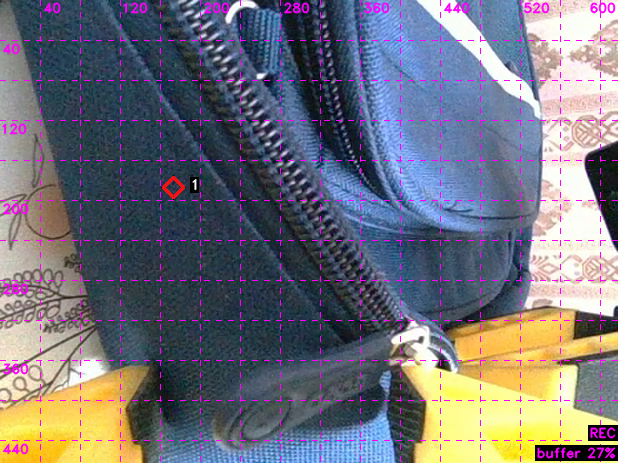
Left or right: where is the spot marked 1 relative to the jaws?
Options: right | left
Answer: left
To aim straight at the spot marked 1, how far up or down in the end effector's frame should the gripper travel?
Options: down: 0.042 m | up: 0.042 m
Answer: up: 0.042 m
